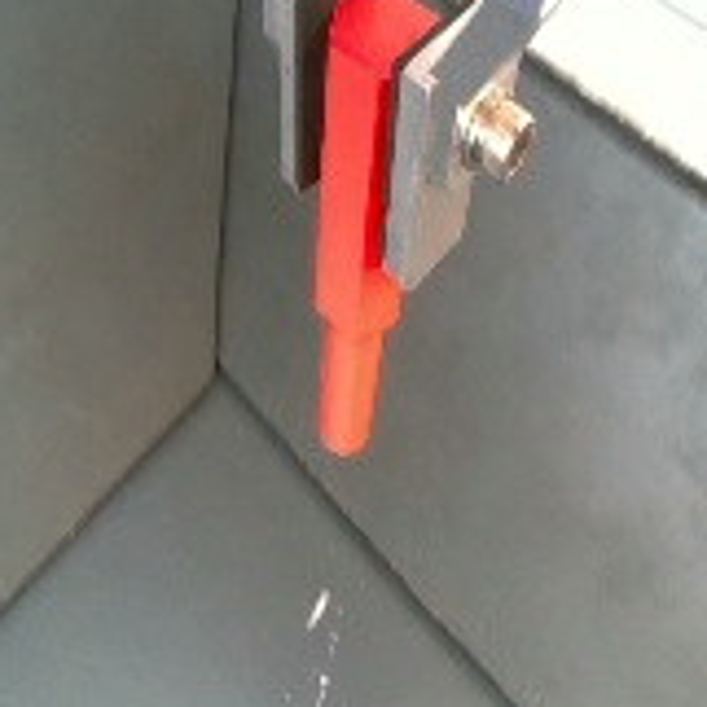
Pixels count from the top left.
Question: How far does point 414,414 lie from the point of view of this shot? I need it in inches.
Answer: 14.4 in.

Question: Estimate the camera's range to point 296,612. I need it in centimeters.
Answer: 36.5 cm.

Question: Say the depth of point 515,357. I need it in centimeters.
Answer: 34.6 cm.

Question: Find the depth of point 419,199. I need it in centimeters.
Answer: 12.2 cm.

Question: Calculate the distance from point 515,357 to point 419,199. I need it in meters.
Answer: 0.235 m.

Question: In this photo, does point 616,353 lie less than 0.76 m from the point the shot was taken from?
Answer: Yes.

